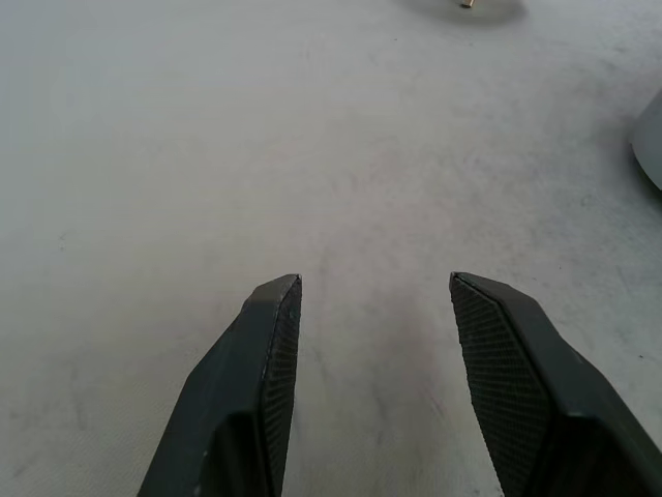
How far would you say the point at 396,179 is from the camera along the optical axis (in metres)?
0.139

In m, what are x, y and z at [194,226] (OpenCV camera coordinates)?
(-0.041, -0.007, 0.123)

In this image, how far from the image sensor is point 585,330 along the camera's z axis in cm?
10.4

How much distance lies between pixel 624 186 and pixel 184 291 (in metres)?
0.149

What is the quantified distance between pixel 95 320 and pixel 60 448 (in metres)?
0.030

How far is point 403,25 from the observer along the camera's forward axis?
20.4 cm

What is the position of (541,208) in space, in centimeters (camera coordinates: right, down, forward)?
(6.9, -1.4, 13.4)

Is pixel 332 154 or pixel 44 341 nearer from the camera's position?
pixel 44 341

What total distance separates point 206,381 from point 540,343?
0.054 m

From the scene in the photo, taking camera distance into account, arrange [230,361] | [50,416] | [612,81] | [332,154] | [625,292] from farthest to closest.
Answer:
[612,81], [332,154], [625,292], [50,416], [230,361]

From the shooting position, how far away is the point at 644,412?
0.089 meters

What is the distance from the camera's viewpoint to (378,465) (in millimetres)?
84

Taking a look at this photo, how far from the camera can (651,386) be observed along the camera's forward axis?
9.6 cm

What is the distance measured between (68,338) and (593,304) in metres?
0.138

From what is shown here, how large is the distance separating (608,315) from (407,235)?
59mm

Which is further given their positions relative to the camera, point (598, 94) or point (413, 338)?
point (598, 94)

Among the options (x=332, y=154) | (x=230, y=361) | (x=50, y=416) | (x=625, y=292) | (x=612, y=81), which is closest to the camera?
(x=230, y=361)

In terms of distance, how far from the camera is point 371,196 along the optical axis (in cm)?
13.4

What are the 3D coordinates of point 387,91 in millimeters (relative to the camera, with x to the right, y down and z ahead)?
(23, -65, 167)

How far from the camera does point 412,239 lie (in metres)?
0.124

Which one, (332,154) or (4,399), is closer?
(4,399)

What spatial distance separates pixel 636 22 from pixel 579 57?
6.3cm

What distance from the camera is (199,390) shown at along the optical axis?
62 mm
